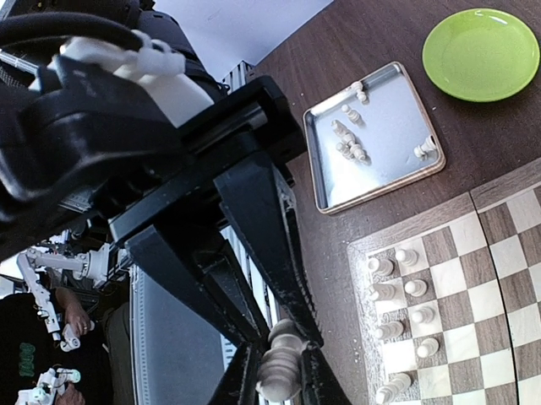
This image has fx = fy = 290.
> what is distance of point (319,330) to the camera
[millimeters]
103 millimeters
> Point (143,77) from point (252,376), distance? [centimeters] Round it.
9 centimeters
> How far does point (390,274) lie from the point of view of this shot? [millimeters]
258 millimeters
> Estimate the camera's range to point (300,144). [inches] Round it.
5 inches
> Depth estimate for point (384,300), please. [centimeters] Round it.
25 centimeters
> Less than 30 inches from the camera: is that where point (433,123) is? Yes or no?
yes
